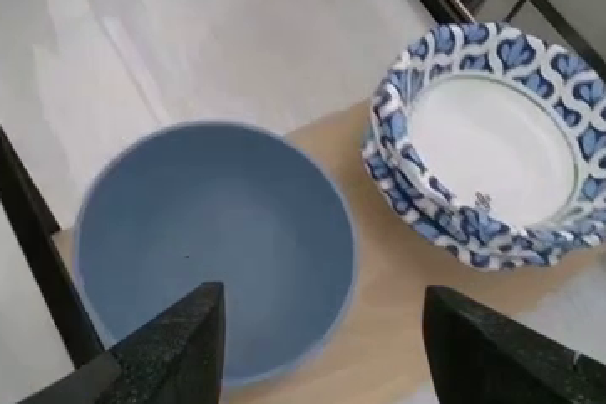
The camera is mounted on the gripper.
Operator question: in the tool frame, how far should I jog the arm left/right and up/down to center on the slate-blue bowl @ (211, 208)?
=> 5.2 cm left / 5.6 cm down
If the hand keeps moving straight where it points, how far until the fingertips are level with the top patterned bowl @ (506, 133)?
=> ~30.4 cm
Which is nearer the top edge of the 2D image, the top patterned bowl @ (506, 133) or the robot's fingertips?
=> the top patterned bowl @ (506, 133)
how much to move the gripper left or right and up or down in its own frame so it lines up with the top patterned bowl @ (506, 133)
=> 16.0 cm right / 3.1 cm down
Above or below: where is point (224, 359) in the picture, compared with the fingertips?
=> below
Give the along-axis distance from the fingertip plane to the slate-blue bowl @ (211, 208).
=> ~20.9 cm
